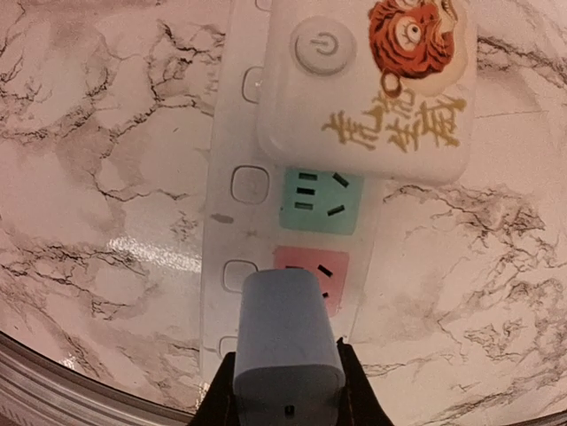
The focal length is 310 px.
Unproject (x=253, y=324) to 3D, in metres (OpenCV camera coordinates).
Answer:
(-0.006, 0.030, 0.078)

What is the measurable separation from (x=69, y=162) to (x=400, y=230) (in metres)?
0.198

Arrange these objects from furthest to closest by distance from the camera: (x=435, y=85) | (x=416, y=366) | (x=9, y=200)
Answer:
(x=416, y=366) → (x=9, y=200) → (x=435, y=85)

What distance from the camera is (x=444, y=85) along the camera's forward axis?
2.51 inches

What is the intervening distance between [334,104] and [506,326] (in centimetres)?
24.0

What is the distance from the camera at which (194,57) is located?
14.2 cm

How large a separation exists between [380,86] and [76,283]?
20.1 centimetres

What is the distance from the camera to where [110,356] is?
18.0 centimetres

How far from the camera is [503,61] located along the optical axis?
144mm

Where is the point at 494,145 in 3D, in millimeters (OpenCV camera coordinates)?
(137, -41, 156)

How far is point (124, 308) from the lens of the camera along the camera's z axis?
0.172 meters

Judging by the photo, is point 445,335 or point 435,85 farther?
point 445,335

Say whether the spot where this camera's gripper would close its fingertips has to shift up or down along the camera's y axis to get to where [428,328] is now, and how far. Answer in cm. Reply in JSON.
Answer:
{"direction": "down", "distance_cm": 2.8}

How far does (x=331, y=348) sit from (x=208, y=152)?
116 mm

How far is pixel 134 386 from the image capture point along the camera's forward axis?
0.612 ft

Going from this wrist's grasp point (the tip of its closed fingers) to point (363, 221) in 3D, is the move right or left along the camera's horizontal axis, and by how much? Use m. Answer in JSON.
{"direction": "right", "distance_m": 0.037}

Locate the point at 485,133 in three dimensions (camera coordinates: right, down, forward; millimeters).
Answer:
(128, -47, 154)

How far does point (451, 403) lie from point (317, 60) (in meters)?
0.284

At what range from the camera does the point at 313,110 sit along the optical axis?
65 millimetres

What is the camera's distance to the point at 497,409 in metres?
0.211

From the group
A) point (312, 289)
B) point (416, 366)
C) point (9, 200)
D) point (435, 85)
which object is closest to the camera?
point (435, 85)

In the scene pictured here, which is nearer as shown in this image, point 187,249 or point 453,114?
point 453,114

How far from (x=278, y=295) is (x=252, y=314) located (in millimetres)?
10

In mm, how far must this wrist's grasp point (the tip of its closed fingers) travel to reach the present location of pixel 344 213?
69

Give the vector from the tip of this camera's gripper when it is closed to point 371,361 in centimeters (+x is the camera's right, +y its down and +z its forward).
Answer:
(6.4, 5.1, 9.1)

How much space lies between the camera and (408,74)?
0.063 m

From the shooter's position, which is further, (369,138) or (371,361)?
(371,361)
